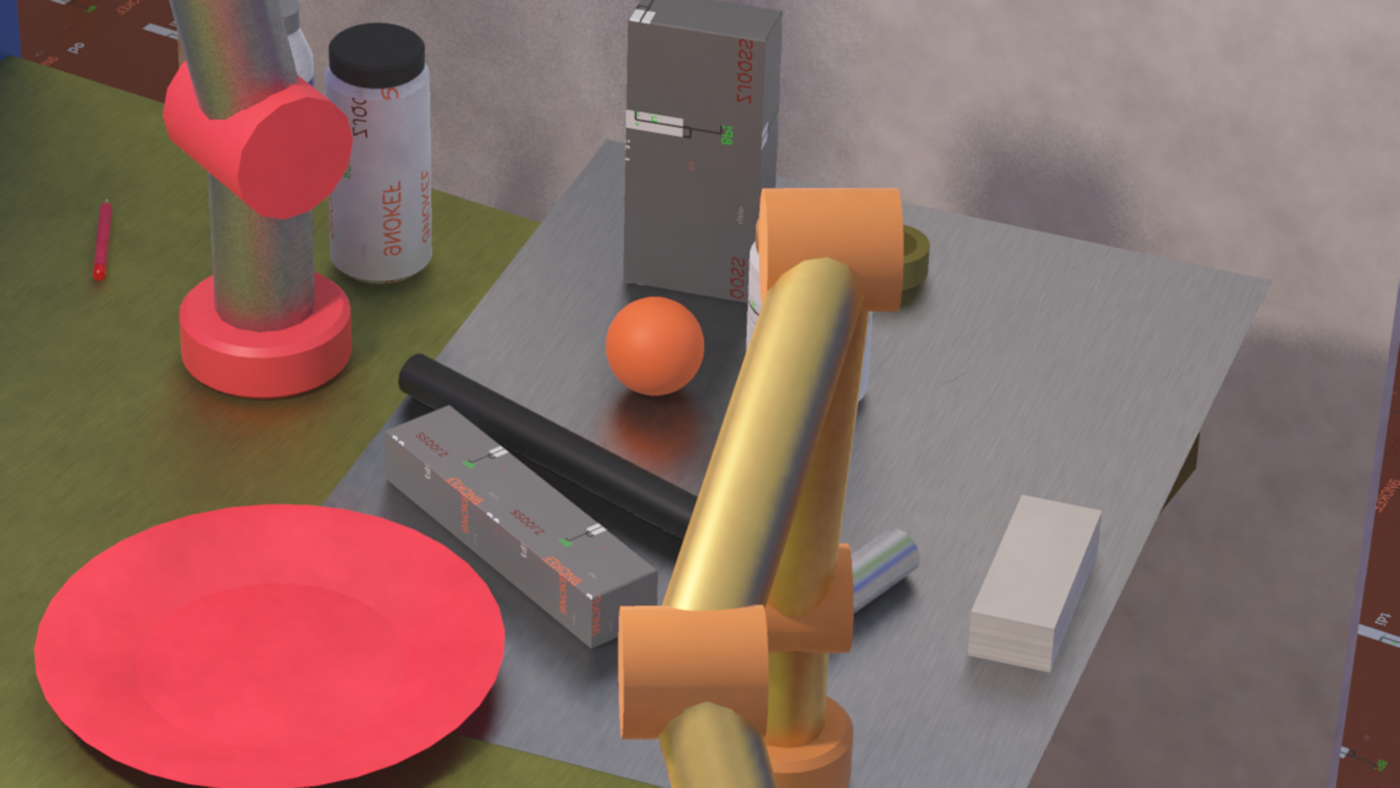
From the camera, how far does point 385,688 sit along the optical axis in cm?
215.1

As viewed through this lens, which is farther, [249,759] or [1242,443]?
[1242,443]

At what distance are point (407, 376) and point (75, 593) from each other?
267 millimetres

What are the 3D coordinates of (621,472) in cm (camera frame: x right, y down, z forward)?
(-4.3, 4.3, 228.3)

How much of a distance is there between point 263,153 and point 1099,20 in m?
0.629

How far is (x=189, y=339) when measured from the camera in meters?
2.377

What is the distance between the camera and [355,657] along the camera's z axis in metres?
2.173

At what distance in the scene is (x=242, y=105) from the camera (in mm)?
2284

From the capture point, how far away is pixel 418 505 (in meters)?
2.293

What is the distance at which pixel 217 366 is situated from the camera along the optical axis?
236.9cm

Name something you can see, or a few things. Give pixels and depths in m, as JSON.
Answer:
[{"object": "ball", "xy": [654, 346], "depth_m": 2.353}, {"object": "block", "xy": [1034, 583], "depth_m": 2.200}]

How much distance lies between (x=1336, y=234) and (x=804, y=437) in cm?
99.0

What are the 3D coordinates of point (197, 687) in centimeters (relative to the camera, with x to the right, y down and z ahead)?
(-26.1, 15.3, 214.8)

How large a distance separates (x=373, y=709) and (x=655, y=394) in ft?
1.059

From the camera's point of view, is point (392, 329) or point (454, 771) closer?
point (454, 771)

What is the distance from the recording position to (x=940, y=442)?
7.737 feet

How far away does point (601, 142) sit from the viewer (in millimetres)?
2912

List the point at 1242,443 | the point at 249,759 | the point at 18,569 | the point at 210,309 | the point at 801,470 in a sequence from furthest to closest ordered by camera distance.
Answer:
1. the point at 1242,443
2. the point at 210,309
3. the point at 18,569
4. the point at 249,759
5. the point at 801,470
